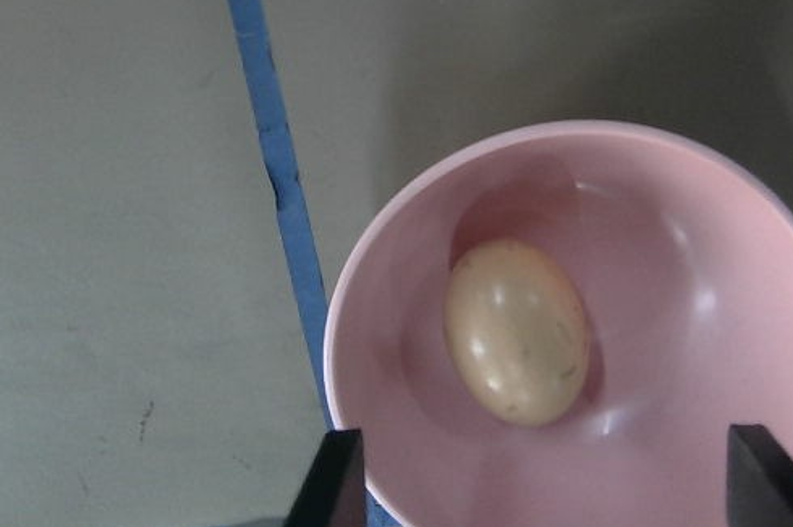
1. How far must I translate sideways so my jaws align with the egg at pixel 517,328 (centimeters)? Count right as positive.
-0.3
